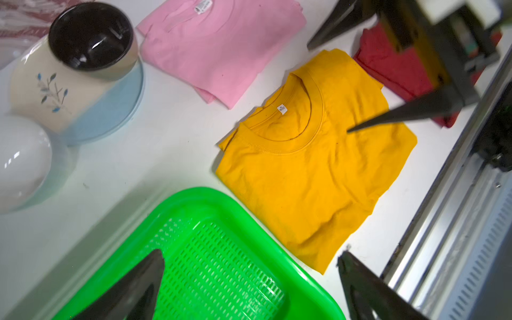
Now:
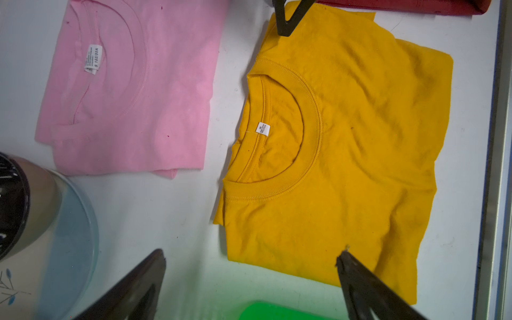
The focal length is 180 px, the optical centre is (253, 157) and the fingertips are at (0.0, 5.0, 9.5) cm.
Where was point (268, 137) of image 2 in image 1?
[282, 115]
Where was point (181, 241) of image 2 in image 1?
[189, 145]
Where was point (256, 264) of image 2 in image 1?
[230, 188]
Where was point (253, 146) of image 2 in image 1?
[270, 114]
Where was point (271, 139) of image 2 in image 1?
[283, 118]
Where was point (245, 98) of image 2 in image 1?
[280, 85]
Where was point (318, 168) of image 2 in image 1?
[304, 153]
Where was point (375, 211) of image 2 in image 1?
[326, 203]
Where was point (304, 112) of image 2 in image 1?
[312, 116]
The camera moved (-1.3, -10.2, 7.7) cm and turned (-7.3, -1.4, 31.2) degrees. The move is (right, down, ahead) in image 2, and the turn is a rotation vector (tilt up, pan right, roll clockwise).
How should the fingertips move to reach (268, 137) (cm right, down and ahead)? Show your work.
Same point in image 1: (282, 115)
Lens distortion: small
Without the rotation = (282, 115) rotated by (7.3, 1.4, -31.2) degrees = (254, 80)
Parallax in y = 80 - 137 = -57 px
Pixels from centre = 80 - 157 = -77 px
Depth = (focal length * move down - pixels from centre * move ahead) / parallax = (180 * (-10.2) - (-77) * 7.7) / (-57) = (-1836 - (-592.9)) / (-57) = -1243.1 / (-57) = 21.8 cm
Right of the camera ~ 1.8 cm
Down from the camera ~ -2.2 cm
Offset = (right, down, depth) - fingertips = (1.8, -2.2, 21.8) - (0.0, 5.0, 9.5) = (1.8, -7.2, 12.3) cm
Would the fingertips close on that exact spot? no
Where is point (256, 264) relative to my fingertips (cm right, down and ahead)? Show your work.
Same point in image 1: (230, 188)
Lens distortion: small
Without the rotation = (230, 188) rotated by (7.3, 1.4, -31.2) degrees = (248, 172)
Parallax in y = 172 - 264 = -92 px
Pixels from centre = 172 - 157 = 15 px
Depth = (focal length * move down - pixels from centre * move ahead) / parallax = (180 * (-10.2) - 15 * 7.7) / (-92) = (-1836 - 115.5) / (-92) = -1951.5 / (-92) = 21.2 cm
Right of the camera ~ 0.3 cm
Down from the camera ~ 11.9 cm
Offset = (right, down, depth) - fingertips = (0.3, 11.9, 21.2) - (0.0, 5.0, 9.5) = (0.3, 6.9, 11.7) cm
Would the fingertips close on that exact spot? no
